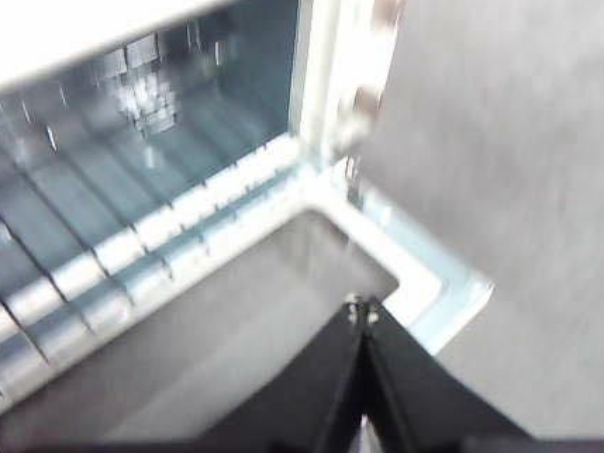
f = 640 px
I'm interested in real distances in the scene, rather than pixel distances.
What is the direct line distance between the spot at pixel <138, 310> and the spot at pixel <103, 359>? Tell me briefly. Roughly 3.4 cm.
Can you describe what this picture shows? It is a blurry, tilted close-up of a white toaster oven with its door lowered and a metal rack inside, on a grey surface, with dark gripper parts at the bottom edge.
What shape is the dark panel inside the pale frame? It looks like a rectangle with rounded corners.
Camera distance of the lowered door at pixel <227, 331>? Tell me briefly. Approximately 41.3 cm.
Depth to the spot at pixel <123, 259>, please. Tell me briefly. Estimated at 38.9 cm.
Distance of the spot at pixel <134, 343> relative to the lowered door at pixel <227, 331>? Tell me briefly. About 5.5 cm, straight-line.
